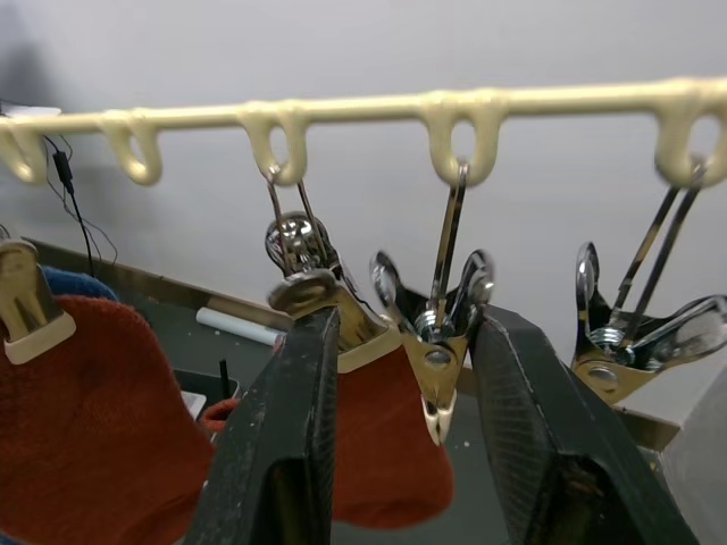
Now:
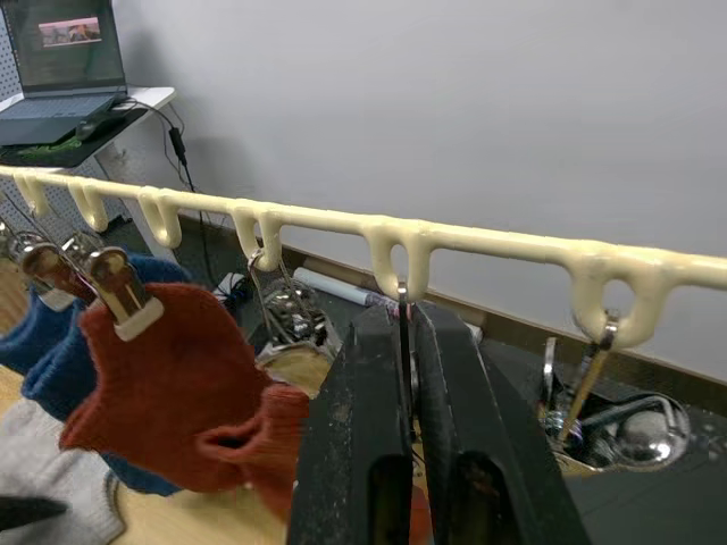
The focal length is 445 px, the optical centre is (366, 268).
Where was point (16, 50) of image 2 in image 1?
out of view
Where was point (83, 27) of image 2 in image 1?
out of view
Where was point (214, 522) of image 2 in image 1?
out of view
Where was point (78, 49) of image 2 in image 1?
out of view
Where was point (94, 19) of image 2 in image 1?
out of view
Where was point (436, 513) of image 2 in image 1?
on the gripper
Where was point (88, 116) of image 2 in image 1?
out of view
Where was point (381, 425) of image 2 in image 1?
on the gripper
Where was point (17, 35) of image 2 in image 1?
out of view
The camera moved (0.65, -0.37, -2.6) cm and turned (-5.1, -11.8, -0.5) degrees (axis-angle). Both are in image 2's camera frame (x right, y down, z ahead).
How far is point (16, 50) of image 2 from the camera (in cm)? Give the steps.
Same point in image 1: out of view, so can't triangulate
Depth: about 106.0 cm
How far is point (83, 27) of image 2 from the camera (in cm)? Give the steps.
Same point in image 1: out of view, so can't triangulate
Depth: about 101.0 cm
